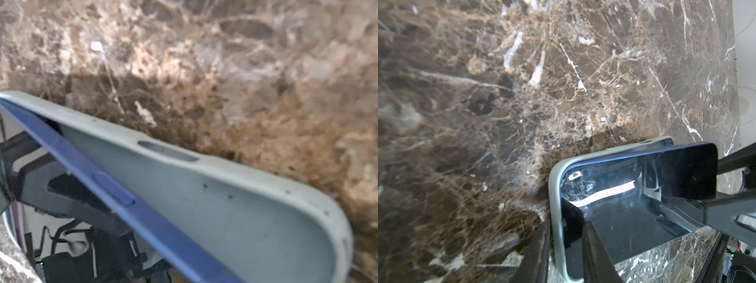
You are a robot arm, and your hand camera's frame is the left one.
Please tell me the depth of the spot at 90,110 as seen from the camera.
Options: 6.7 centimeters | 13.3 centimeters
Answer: 13.3 centimeters
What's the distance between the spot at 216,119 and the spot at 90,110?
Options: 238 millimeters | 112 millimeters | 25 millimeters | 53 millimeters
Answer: 53 millimeters
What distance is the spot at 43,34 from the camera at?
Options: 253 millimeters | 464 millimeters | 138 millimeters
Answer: 138 millimeters
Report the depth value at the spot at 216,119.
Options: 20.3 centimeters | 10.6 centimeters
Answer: 10.6 centimeters
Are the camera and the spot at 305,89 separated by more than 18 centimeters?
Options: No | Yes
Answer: No
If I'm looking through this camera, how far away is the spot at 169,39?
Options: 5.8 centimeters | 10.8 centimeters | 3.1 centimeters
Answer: 10.8 centimeters
